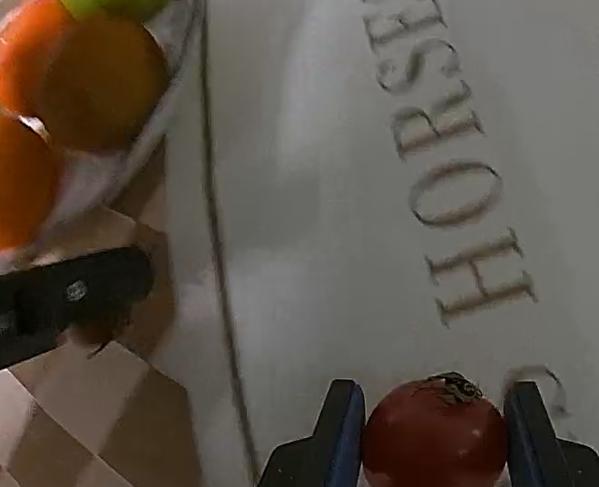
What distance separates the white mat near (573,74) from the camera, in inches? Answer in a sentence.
The white mat near (573,74) lies at roughly 6.3 inches from the camera.

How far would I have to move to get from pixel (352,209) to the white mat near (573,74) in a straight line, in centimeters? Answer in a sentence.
Taking depth into account, pixel (352,209) and the white mat near (573,74) are 8.5 centimeters apart.

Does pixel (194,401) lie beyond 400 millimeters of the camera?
No.

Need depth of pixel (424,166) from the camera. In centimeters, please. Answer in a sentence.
The z-distance from the camera to pixel (424,166) is 17.6 centimeters.

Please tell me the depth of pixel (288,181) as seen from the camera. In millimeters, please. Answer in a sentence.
The camera sees pixel (288,181) at a depth of 201 millimeters.

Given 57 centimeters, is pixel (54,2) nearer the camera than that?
Yes.

